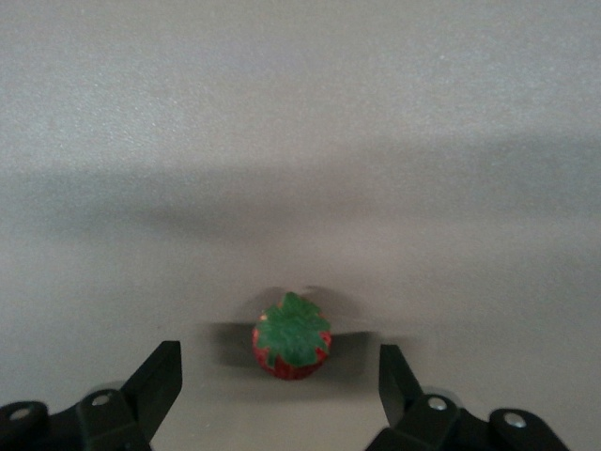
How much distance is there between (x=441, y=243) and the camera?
0.479ft

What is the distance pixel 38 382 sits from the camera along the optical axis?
0.579 feet

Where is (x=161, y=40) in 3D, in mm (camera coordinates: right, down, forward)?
(-54, -72, 137)

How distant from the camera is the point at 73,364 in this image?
0.566ft

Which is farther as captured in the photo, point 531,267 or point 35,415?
point 531,267

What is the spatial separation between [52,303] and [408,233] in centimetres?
16.2

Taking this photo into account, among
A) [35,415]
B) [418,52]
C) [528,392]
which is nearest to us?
[35,415]

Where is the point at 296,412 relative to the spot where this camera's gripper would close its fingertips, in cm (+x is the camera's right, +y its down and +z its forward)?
(0.7, 2.3, 0.5)

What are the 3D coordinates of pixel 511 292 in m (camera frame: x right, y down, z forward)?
(0.085, 0.026, 0.148)

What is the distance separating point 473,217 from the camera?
14.3 cm

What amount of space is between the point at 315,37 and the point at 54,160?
0.117 meters

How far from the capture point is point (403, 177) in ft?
0.464

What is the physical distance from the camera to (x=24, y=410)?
0.324 feet

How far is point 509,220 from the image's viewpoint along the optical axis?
14.2cm

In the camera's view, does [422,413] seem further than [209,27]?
No

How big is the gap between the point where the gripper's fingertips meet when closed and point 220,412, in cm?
3.9

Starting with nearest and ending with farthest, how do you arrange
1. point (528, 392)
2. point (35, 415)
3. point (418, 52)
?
point (35, 415) < point (418, 52) < point (528, 392)

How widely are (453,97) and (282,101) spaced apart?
0.209ft

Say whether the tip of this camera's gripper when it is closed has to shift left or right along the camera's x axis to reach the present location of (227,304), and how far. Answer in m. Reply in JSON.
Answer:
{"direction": "left", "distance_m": 0.023}

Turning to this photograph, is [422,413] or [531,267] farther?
[531,267]

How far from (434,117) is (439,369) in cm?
10.6

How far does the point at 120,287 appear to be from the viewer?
16.1 centimetres

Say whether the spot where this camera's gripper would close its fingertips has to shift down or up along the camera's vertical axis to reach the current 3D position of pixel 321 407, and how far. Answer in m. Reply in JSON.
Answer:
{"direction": "down", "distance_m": 0.020}

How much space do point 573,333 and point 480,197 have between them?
0.071 m

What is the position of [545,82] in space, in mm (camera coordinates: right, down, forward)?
(87, -53, 130)

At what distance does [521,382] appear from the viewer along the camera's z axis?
15.7cm
